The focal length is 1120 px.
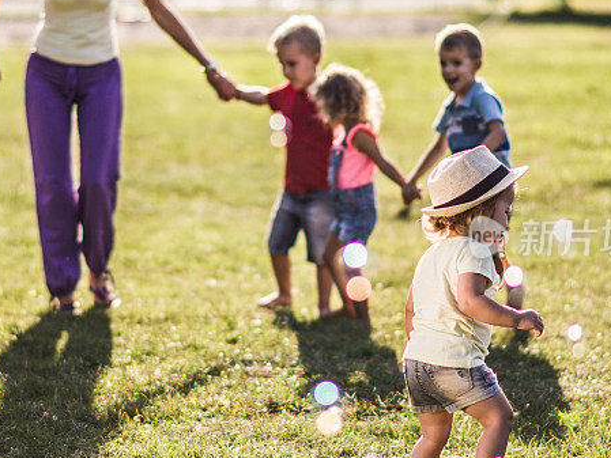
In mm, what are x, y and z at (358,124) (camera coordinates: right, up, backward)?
(285, 566, -6094)

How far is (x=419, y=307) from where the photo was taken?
13.1 feet

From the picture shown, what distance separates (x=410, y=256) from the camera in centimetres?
764

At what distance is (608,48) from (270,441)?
1669cm

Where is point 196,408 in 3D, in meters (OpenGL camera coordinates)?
(-0.49, -0.81, -5.05)

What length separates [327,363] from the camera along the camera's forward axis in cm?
564

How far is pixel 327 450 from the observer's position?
463cm

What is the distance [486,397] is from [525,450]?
2.75ft

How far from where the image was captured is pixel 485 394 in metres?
3.92

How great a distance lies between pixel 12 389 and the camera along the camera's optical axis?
16.9 ft

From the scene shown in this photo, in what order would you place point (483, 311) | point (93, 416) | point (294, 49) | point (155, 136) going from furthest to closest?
point (155, 136)
point (294, 49)
point (93, 416)
point (483, 311)

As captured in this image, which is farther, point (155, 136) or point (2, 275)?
point (155, 136)

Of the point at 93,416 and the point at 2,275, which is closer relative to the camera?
the point at 93,416

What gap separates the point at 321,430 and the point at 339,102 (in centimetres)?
197

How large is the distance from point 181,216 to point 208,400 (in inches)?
148

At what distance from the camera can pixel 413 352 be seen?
3985 millimetres

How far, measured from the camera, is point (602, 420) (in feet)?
16.3

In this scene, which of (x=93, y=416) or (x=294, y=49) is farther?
(x=294, y=49)

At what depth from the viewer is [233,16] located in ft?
82.2

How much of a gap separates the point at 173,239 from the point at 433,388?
14.1 ft

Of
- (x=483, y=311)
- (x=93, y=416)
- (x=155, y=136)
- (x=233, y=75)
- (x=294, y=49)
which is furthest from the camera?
(x=233, y=75)

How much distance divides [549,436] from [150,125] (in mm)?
8539

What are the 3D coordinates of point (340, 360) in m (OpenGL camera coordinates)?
(0.18, -0.67, -5.67)
